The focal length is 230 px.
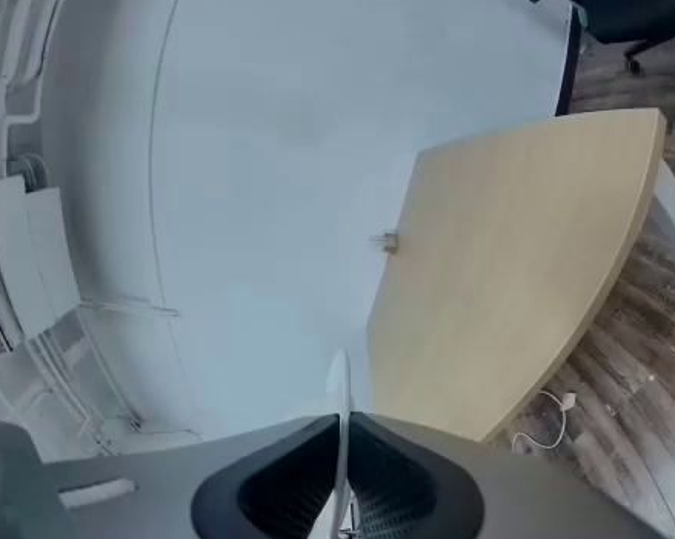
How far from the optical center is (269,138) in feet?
3.38

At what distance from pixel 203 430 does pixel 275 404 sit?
1.29 meters

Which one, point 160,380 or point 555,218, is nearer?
point 555,218

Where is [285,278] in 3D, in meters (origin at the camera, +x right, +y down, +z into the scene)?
(-0.290, 0.048, 1.279)

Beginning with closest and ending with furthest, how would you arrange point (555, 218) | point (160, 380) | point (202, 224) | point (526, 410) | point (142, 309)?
point (555, 218), point (526, 410), point (202, 224), point (142, 309), point (160, 380)

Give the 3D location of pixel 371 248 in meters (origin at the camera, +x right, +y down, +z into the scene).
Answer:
(0.170, -0.111, 1.170)

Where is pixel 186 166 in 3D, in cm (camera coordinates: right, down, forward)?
(-79.3, -56.4, 109.9)

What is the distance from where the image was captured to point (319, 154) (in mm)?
1037

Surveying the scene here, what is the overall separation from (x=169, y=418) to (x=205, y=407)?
799 mm

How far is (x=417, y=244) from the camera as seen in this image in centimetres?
79.3

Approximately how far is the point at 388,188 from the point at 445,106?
18.17 inches

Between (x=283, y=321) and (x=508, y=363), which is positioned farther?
(x=283, y=321)

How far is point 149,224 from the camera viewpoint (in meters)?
1.23

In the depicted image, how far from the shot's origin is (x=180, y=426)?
2106 mm

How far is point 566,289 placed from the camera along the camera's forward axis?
0.21 meters

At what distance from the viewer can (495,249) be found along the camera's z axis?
1.232 feet

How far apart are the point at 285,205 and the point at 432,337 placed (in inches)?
36.08

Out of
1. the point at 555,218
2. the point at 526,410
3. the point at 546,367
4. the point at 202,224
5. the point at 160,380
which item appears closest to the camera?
the point at 546,367

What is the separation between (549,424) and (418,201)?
3.691 feet

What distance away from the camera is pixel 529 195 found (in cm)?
30.5

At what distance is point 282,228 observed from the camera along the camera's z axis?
3.863 feet

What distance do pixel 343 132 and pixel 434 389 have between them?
1.06m

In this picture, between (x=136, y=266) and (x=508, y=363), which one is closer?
(x=508, y=363)
